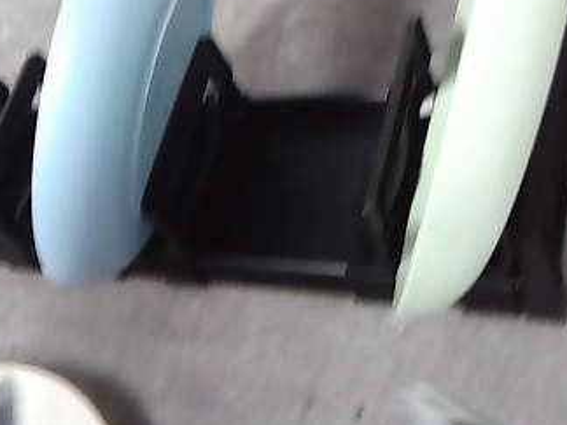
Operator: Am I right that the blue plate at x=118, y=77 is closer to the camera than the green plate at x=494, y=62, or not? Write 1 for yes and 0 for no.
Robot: 0
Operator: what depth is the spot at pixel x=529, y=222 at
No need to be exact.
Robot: around 285mm
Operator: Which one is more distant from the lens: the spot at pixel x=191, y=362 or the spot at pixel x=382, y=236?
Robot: the spot at pixel x=191, y=362
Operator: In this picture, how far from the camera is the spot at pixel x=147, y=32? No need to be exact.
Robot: around 303mm
